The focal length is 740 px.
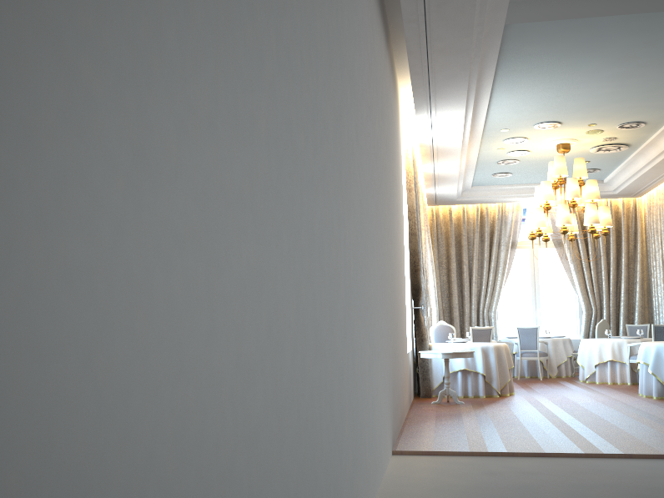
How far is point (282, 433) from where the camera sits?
2.29 meters

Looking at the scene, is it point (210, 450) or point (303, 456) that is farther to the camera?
point (303, 456)

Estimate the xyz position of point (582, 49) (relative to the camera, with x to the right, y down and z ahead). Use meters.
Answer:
(2.92, -2.33, 8.69)

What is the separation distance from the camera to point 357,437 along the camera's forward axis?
166 inches

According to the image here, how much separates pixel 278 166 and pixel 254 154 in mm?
301

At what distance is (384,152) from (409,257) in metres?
4.87

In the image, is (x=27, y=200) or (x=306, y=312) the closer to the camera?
(x=27, y=200)

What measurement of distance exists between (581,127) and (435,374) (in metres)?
4.66

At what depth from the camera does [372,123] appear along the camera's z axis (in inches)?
232

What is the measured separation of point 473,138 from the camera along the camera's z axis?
12469 millimetres

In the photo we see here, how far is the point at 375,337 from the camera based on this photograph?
557 centimetres

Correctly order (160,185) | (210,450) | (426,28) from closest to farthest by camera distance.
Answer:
(160,185) → (210,450) → (426,28)

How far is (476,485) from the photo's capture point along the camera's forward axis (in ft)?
18.0

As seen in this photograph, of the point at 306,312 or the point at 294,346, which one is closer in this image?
the point at 294,346

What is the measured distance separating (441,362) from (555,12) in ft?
19.6

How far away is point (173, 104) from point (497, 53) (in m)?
7.80

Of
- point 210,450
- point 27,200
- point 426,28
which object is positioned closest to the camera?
point 27,200

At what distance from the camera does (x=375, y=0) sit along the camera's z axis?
664cm

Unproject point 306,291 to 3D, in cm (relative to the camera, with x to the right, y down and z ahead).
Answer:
(-10, 16, 278)

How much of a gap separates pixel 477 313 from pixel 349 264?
14.2 metres

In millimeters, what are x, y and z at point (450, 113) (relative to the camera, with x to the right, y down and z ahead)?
(1646, -1874, 10296)

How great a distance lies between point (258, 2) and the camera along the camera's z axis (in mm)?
2153

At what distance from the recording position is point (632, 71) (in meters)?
9.48
